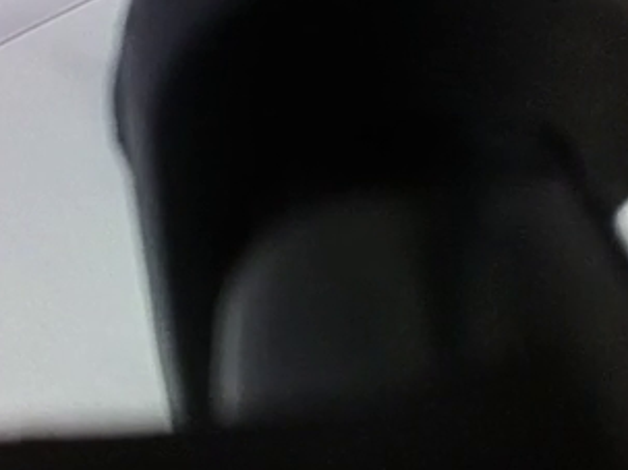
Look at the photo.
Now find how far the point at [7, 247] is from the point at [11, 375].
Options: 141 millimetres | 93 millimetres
93 millimetres
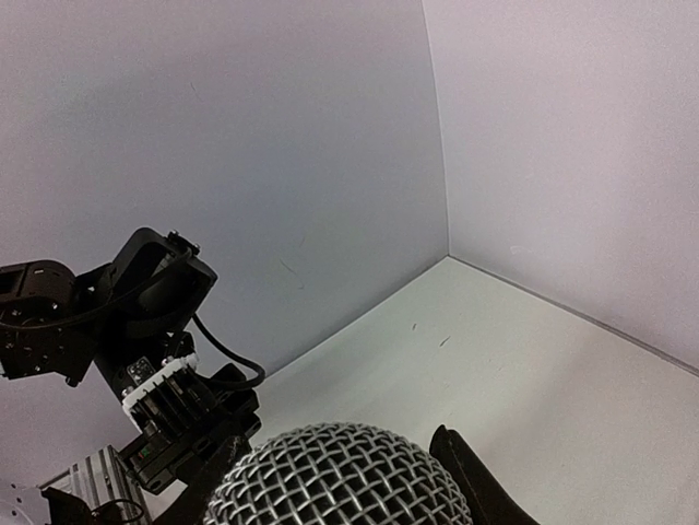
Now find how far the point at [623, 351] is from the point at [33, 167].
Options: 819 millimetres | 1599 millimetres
819 millimetres
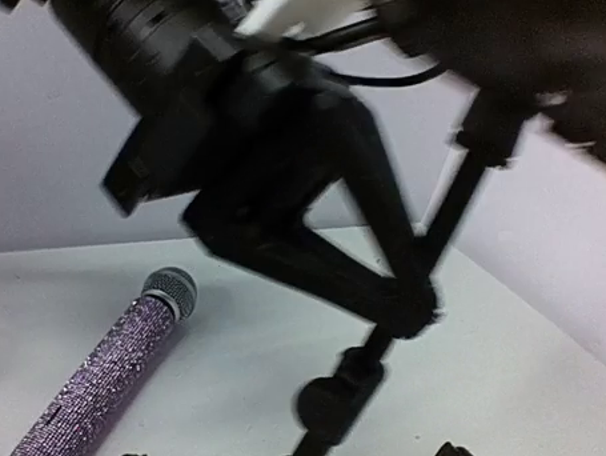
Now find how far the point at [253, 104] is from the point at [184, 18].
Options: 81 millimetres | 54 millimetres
54 millimetres
